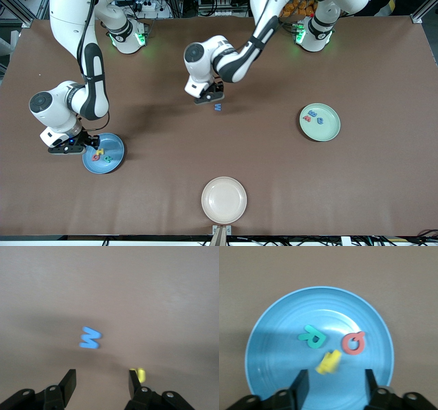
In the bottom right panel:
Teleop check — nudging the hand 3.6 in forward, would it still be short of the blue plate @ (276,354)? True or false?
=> false
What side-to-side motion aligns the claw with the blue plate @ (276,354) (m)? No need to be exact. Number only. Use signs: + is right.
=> -0.09
